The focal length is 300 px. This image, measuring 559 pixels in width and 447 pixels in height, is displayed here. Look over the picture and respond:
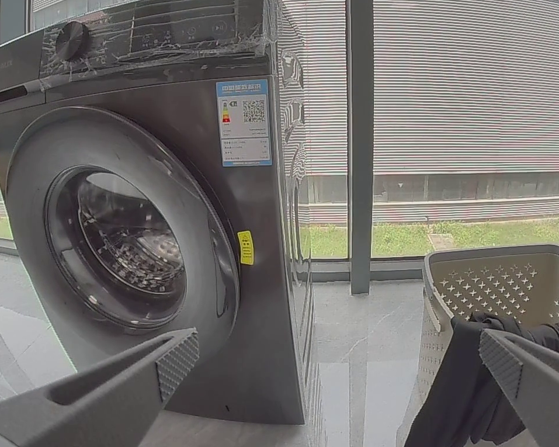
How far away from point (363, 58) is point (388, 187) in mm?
475

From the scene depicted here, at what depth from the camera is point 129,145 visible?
1.214 feet

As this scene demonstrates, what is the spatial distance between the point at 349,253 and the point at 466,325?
68.8 centimetres

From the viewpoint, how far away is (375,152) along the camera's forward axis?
0.993 m

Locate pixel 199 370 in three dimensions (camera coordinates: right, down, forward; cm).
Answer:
(-16.2, 29.1, 58.0)

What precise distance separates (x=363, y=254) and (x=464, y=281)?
0.400 meters

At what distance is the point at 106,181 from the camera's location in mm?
491

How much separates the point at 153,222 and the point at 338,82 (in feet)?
2.344

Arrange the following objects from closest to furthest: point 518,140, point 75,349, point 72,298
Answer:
point 72,298 < point 75,349 < point 518,140

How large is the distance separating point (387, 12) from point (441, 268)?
0.804m

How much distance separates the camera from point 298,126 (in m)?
0.577

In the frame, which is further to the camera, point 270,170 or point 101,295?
point 101,295

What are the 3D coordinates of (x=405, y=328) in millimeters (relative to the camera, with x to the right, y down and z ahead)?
(377, 333, 870)

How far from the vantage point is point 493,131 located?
0.874 metres

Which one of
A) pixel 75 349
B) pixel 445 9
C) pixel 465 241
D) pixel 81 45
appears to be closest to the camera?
pixel 81 45

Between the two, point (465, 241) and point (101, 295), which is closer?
point (101, 295)

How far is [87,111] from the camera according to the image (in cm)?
36.1

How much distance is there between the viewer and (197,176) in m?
0.396

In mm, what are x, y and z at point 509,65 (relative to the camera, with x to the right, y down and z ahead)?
(784, -534, 766)

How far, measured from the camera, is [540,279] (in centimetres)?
57.0

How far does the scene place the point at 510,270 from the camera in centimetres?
58.8

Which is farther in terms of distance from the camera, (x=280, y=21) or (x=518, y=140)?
(x=518, y=140)

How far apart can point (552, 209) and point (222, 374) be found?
4.378 ft
